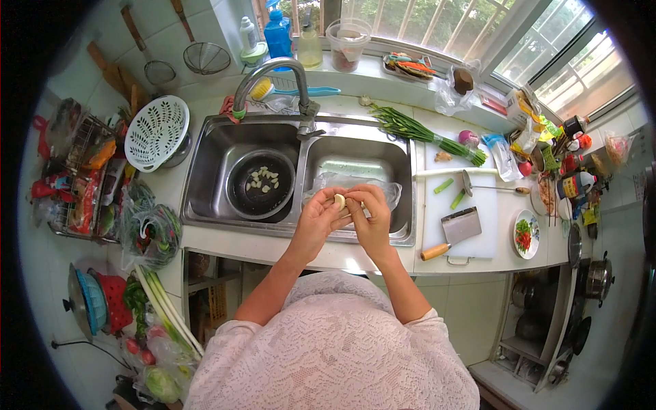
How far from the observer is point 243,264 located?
1.203 m

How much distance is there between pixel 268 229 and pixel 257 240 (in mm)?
47

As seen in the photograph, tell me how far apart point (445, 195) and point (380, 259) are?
39.3cm

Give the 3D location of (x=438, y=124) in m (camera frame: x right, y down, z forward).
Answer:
(0.367, -0.339, 0.670)

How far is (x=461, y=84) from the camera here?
1.729 ft

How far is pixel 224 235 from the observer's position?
57.9 centimetres

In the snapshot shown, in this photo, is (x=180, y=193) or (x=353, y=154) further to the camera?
(x=353, y=154)

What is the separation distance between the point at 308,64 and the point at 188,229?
2.192ft

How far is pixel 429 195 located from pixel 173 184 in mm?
893

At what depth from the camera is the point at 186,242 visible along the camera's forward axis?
56.2 cm

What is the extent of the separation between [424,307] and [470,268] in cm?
35.6

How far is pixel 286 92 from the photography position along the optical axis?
0.527m

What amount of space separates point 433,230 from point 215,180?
83.3 centimetres

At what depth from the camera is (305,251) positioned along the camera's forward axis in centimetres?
32.2

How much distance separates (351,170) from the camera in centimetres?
81.3

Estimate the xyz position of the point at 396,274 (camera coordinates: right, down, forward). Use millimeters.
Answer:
(102, 105, 359)

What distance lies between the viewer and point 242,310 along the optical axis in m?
0.331

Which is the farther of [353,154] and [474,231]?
[353,154]

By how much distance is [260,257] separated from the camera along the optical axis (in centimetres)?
57.4

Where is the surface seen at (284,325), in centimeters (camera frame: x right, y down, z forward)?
(-8.1, 16.2, 27.4)
